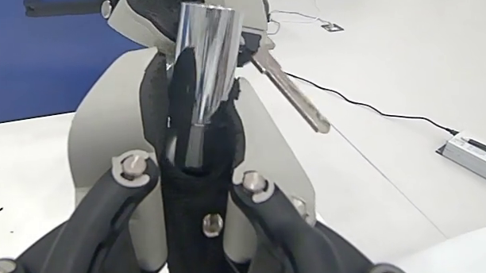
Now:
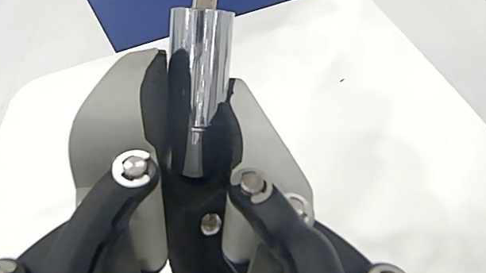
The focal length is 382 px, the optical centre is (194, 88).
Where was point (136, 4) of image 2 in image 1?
[16, 80]
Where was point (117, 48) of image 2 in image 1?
out of view
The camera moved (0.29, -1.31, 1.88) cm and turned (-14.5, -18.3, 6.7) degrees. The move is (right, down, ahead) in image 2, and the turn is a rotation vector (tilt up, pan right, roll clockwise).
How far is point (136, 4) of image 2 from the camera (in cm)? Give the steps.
In image 1: (16, 80)
Lens distortion: small
With the camera's turn undone = (16, 80) rotated by (14.5, 18.3, -6.7) degrees = (141, -2)
Shift in y = -2 − 4 = -6 px, too small to triangulate
Depth ≈ 68.4 cm
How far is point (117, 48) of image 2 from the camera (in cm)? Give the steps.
In image 1: out of view, so can't triangulate
Depth ≈ 75.0 cm
